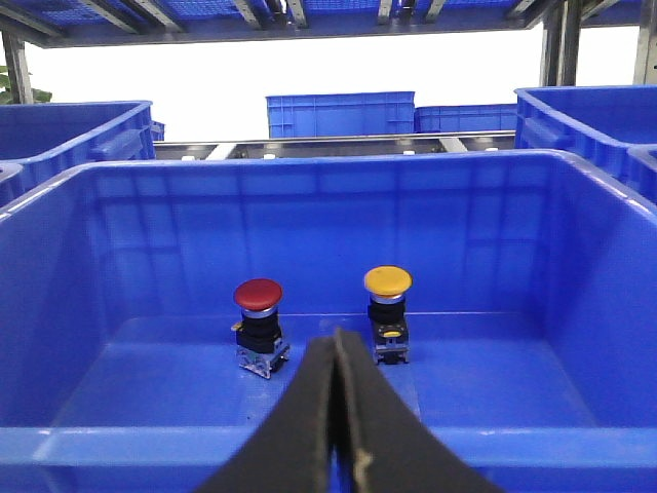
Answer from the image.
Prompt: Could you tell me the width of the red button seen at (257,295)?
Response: roughly 1.4 in

